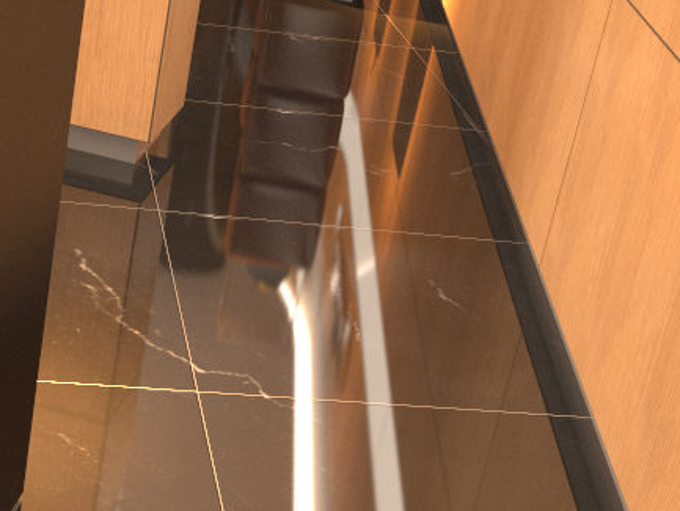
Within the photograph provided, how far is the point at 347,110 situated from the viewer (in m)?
5.28

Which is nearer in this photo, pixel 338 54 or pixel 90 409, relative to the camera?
pixel 90 409

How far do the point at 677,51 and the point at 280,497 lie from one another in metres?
1.30

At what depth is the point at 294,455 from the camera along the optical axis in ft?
10.2

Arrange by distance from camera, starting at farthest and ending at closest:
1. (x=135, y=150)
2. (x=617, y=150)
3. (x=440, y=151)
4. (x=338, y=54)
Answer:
(x=338, y=54), (x=440, y=151), (x=135, y=150), (x=617, y=150)

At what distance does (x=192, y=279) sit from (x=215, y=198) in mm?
570

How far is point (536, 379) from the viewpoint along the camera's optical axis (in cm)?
364

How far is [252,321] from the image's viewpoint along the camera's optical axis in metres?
3.62

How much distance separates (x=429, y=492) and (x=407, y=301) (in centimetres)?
91

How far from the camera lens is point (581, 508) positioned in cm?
315

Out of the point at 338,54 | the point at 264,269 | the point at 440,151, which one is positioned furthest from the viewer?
the point at 338,54

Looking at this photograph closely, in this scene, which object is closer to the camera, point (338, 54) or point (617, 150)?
point (617, 150)

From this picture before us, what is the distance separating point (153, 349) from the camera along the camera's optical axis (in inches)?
133

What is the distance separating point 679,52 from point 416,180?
174cm

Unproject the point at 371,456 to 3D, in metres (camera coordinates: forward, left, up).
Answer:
(3.16, -0.07, -0.45)

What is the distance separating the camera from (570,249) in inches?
147

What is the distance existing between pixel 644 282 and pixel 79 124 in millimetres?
1980

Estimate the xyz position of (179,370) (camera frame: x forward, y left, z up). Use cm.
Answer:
(333, 38, -27)

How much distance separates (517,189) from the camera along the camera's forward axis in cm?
445

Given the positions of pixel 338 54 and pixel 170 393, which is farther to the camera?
pixel 338 54

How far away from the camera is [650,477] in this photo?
9.46 feet

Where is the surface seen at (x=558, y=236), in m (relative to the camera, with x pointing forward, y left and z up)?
(3.87, -0.59, 0.05)

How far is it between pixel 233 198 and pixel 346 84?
1405 mm
